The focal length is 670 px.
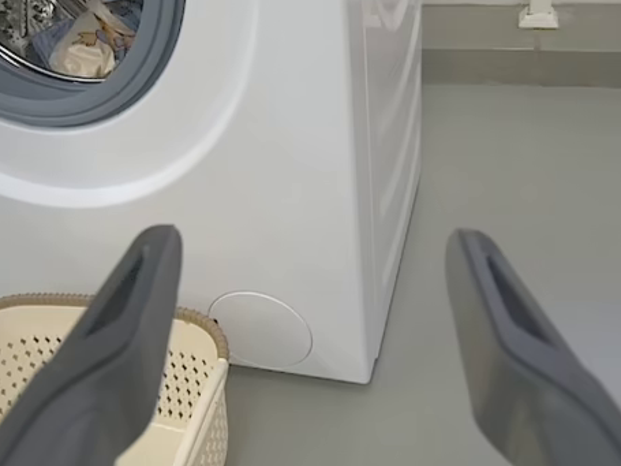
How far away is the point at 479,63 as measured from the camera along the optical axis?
119.4 cm

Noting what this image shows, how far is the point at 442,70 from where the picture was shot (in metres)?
1.219

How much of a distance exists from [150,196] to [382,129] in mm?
215

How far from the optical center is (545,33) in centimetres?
119.8

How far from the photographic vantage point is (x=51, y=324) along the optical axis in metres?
0.646

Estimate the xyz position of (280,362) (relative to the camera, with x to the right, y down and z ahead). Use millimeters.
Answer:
(-29, 123, 671)

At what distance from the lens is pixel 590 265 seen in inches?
31.97

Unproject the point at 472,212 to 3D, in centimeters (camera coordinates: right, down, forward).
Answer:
(21.8, -2.8, 91.8)

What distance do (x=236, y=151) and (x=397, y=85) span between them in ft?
0.764

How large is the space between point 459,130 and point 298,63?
2.230ft

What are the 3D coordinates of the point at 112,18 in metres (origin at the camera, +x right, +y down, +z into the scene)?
(-0.216, -0.232, 0.705)

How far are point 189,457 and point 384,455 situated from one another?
0.211 meters

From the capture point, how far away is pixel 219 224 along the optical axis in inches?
23.00

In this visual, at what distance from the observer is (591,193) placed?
92.9 centimetres

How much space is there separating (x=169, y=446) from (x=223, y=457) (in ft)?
0.231

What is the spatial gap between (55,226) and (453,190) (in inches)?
21.70

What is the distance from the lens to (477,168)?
1005 millimetres

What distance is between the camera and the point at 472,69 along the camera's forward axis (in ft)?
3.948
